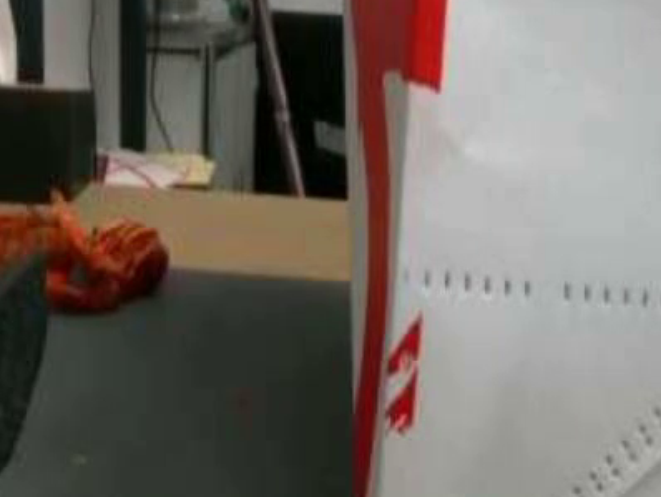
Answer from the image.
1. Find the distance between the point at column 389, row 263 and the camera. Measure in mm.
198 mm.
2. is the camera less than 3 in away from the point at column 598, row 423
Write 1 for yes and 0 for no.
0
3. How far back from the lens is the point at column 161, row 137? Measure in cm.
182.6 cm, roughly.
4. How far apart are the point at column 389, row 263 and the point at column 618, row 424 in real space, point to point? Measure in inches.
Approximately 2.5 in.
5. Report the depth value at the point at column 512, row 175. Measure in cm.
The point at column 512, row 175 sits about 19.1 cm away.
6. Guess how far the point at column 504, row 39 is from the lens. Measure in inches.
Looks like 7.3 in.
